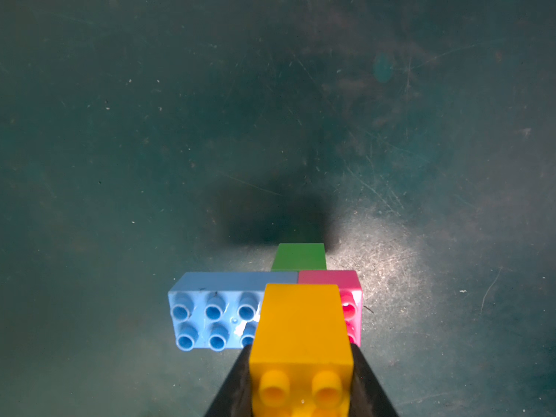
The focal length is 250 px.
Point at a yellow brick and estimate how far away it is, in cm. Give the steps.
Pixel: (301, 354)
Edge pixels: (249, 364), (353, 364)
Span in pixels = 353 - 249 = 104 px
Actual span: about 3.2 cm
Distance from the camera = focal length * actual span / span in pixels = 250 * 3.2 / 104 = 7.7 cm
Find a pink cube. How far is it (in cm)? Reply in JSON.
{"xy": [343, 278], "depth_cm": 12.8}
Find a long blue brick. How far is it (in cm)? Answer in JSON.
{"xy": [215, 300], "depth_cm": 12.1}
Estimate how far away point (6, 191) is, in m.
0.18
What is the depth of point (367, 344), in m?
0.20
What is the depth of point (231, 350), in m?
0.20
